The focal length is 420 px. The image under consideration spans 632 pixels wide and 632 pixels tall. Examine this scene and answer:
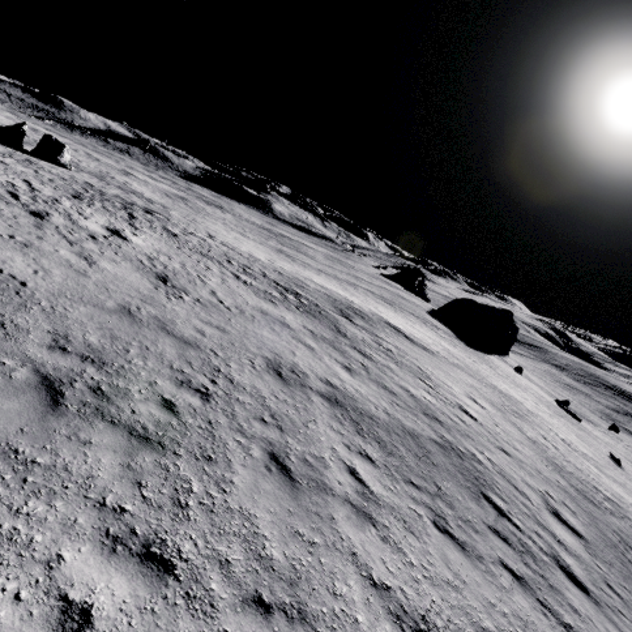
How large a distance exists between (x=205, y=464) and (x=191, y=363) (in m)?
3.38

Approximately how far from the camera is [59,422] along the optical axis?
22.2ft

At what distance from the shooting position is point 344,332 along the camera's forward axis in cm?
2062

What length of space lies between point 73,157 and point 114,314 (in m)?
51.6

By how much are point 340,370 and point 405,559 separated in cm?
787

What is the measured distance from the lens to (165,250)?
19332mm

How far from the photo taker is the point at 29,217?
14.8 metres

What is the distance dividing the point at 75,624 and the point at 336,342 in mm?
14278

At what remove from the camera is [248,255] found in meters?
30.1

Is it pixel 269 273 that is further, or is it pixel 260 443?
pixel 269 273

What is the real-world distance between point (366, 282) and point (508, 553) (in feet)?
169

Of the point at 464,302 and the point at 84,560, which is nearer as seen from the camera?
the point at 84,560

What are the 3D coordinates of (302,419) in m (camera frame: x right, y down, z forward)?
(-0.28, 2.45, 10.29)

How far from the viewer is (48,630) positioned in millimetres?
4336

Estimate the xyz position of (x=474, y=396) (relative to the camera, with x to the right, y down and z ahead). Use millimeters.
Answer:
(8430, 4189, 21787)

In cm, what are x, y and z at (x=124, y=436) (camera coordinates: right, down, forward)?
(-299, 188, 708)

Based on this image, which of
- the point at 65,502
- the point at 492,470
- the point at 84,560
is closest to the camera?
the point at 84,560

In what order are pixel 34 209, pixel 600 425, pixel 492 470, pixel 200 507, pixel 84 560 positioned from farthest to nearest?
pixel 600 425 → pixel 34 209 → pixel 492 470 → pixel 200 507 → pixel 84 560

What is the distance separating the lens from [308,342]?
16.4 metres

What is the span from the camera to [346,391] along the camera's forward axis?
1343 centimetres

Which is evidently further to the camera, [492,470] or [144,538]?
[492,470]

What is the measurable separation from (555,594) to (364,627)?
6119 mm

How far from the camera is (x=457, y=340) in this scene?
45430 mm
